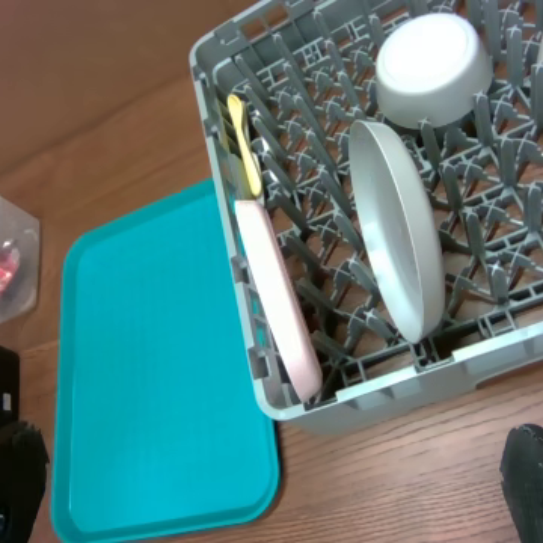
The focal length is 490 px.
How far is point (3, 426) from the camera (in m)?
0.645
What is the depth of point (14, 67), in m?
0.732
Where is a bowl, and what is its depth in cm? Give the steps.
Position in the image: (436, 68)
Edges: (377, 75), (489, 65)
Size in pixels = sqrt((489 - 377)^2 + (75 - 65)^2) = 112 px
True size ≈ 10.6 cm
Distance from the camera = focal length * true size / size in pixels = 490 * 10.6 / 112 = 46.4 cm
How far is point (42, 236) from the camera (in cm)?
79.6
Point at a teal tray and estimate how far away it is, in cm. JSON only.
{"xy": [157, 362], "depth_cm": 60.1}
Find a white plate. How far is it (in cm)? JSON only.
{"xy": [281, 309], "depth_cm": 34.2}
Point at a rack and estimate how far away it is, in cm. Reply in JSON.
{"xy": [519, 349], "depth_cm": 35.6}
